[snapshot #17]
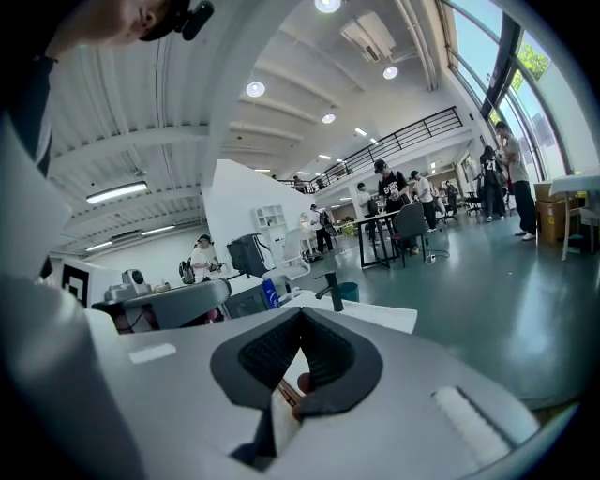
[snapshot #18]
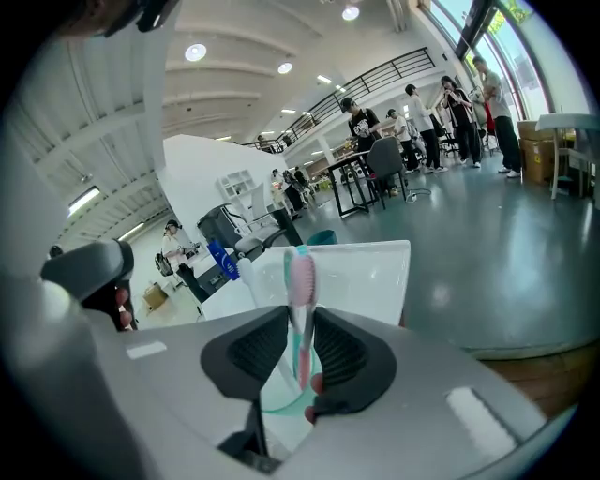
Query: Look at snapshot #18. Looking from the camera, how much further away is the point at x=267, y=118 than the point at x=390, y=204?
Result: The point at x=267, y=118 is 4.2 m farther back.
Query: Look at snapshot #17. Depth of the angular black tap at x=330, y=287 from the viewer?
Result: It's about 0.5 m away.
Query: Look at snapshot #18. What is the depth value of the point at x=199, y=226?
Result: I'd say 2.2 m.
